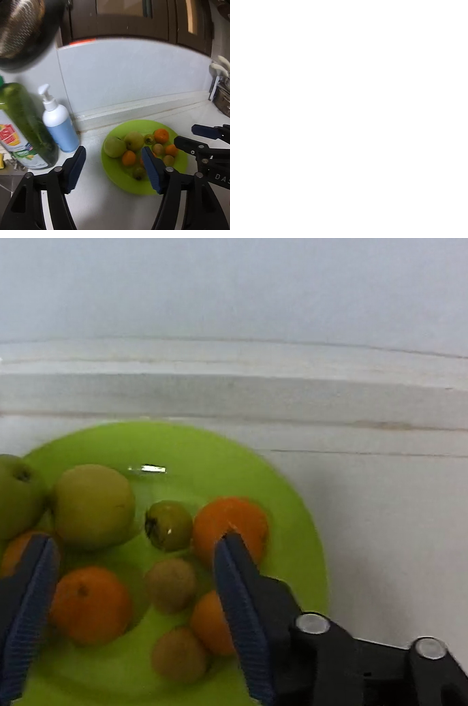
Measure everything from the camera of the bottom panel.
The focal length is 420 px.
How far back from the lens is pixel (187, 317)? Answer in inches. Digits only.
10.8
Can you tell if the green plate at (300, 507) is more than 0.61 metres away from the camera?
No.
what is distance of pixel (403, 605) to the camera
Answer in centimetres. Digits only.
23.4
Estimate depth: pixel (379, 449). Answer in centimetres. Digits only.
31.5
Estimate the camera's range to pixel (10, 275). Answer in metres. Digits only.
0.237
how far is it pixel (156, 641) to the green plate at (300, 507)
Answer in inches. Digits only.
4.4
